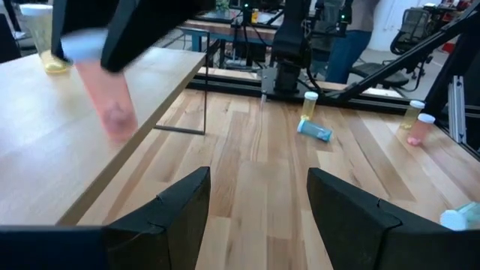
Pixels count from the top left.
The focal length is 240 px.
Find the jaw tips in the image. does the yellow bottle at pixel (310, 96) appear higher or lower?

higher

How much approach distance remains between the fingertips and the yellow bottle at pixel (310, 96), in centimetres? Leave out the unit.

39.9

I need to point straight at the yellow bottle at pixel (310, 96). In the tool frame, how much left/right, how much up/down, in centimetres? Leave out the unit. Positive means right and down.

(12.9, 3.6)

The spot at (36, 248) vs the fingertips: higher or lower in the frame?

lower

